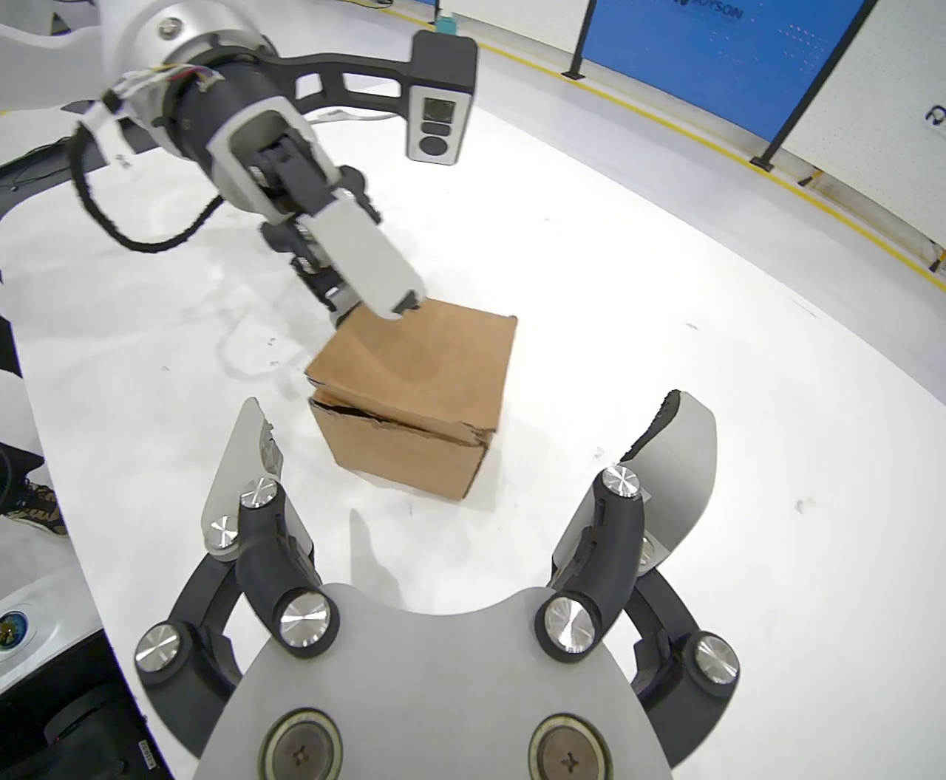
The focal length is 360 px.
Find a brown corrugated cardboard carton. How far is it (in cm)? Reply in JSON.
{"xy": [405, 402], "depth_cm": 15.1}
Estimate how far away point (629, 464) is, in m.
0.080
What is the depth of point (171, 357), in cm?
25.9
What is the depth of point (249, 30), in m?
0.172
